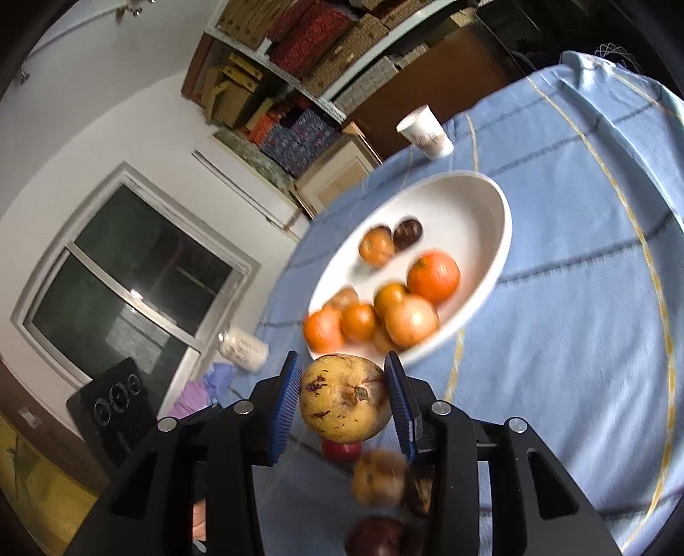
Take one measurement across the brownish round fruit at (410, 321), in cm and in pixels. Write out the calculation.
True span ≈ 3.9 cm
Opposite edges: (390, 336), (432, 305)
Apparent span = √((432 − 390)² + (336 − 305)²) = 52 px
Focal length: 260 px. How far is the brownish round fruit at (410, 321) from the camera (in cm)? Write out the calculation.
Distance from the camera = focal length × true span ÷ apparent span = 260 × 3.9 ÷ 52 = 19.5 cm
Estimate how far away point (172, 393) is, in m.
1.135
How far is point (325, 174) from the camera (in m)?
1.438
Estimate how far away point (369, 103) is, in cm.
105.7
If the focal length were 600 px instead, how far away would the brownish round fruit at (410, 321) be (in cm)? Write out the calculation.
Distance from the camera = focal length × true span ÷ apparent span = 600 × 3.9 ÷ 52 = 45.0 cm
